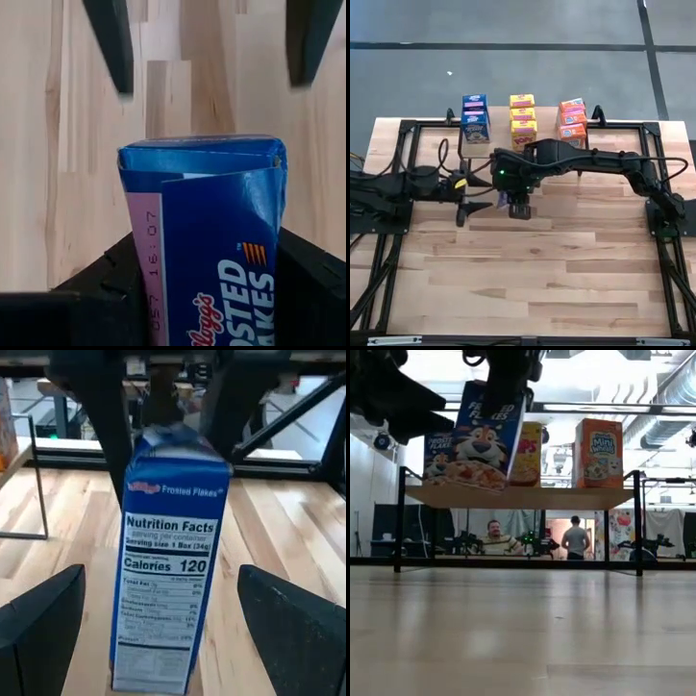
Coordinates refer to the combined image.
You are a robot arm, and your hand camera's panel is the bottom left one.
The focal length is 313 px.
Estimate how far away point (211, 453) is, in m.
0.119
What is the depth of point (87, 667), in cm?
29.8
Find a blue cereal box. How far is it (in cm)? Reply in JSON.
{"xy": [166, 557], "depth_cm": 12.6}
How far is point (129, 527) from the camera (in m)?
0.121
